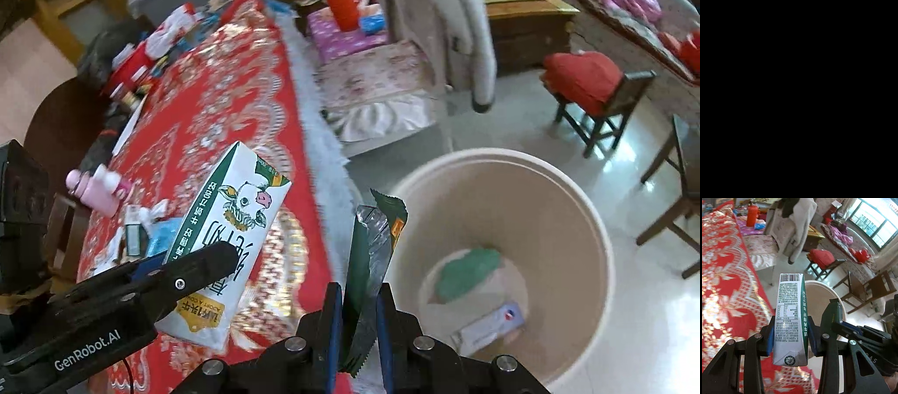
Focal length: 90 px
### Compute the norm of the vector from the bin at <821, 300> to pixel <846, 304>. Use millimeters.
1254

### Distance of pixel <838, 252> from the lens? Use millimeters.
1872

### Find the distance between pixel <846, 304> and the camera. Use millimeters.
1469

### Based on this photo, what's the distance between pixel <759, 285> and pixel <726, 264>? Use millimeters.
128

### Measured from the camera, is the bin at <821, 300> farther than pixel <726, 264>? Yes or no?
yes

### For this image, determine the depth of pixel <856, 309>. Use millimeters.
1269

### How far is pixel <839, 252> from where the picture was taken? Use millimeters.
1833

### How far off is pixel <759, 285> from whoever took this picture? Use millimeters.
222

